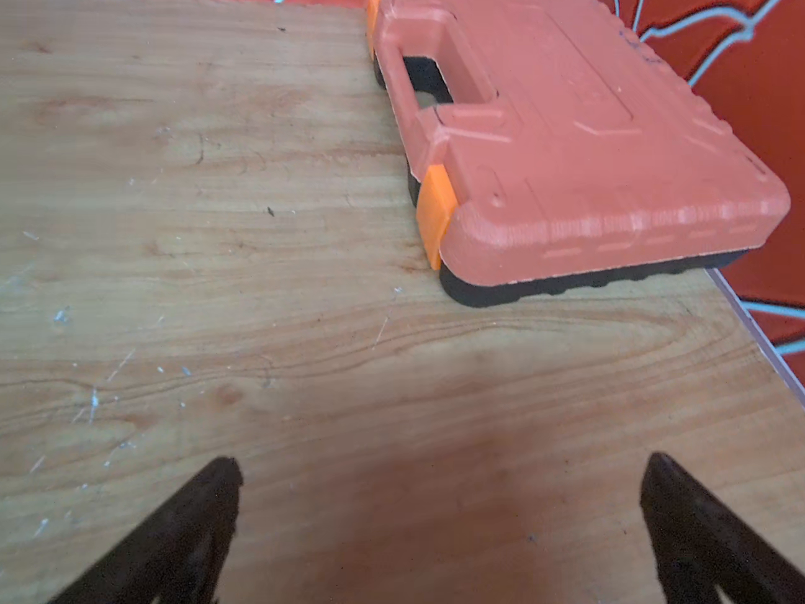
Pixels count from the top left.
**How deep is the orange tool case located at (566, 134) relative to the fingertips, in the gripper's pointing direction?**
0.158 metres.

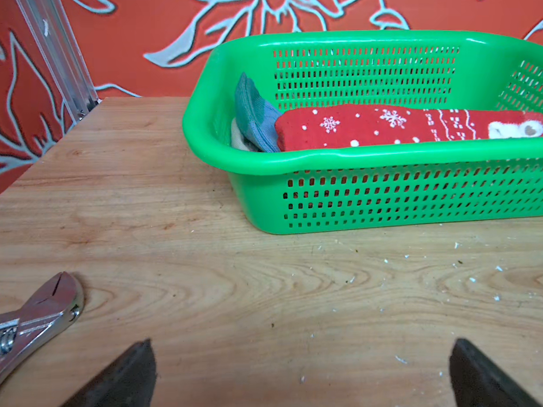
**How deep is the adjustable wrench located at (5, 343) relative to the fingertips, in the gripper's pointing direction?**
0.054 metres.

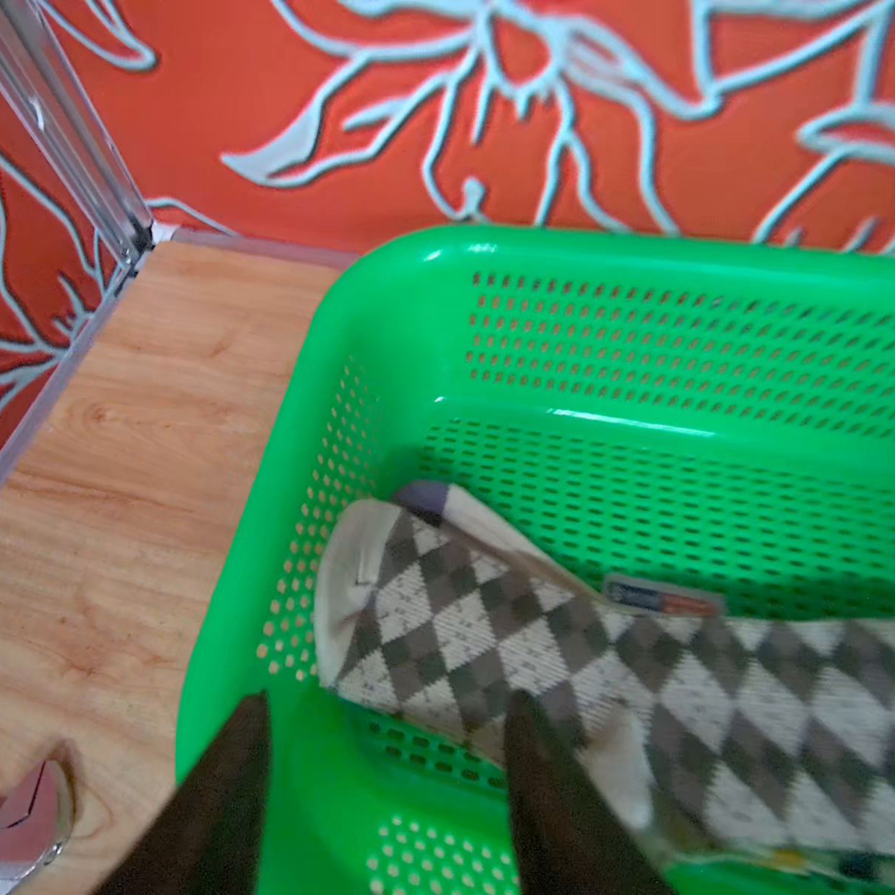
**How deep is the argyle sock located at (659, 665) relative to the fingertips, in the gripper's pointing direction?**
0.080 metres.

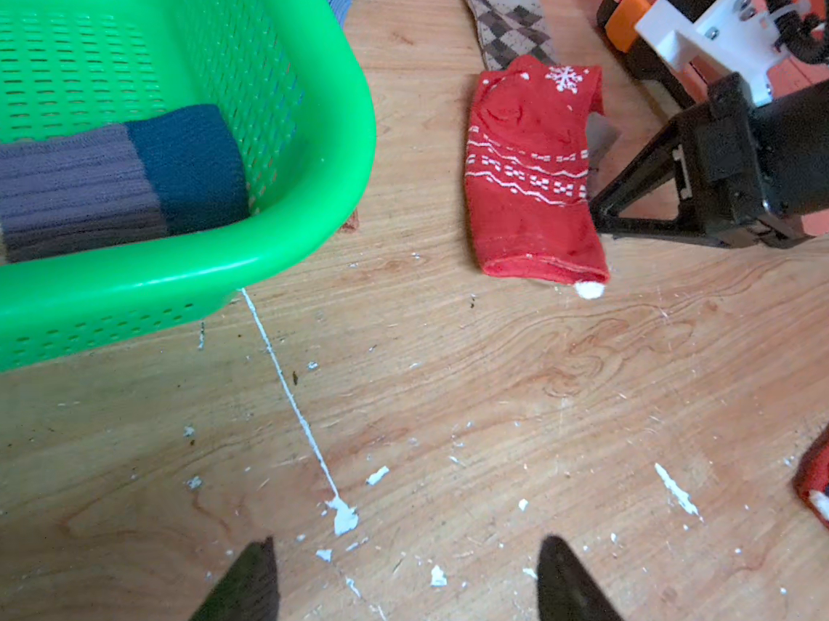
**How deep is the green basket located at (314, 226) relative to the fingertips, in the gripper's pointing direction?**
0.063 metres.

